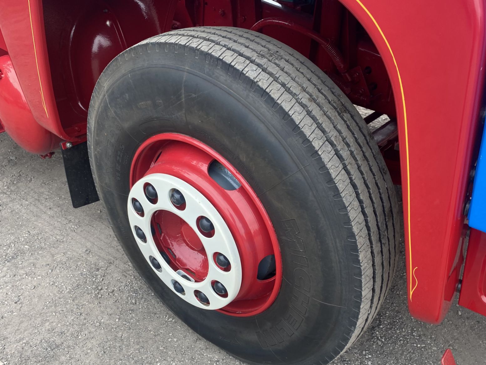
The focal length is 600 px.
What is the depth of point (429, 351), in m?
1.883
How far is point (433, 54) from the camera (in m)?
1.088
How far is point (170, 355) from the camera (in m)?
1.905
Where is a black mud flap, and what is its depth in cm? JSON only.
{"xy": [79, 175], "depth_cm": 212.6}
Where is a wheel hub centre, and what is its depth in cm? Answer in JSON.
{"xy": [184, 241], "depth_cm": 170.3}
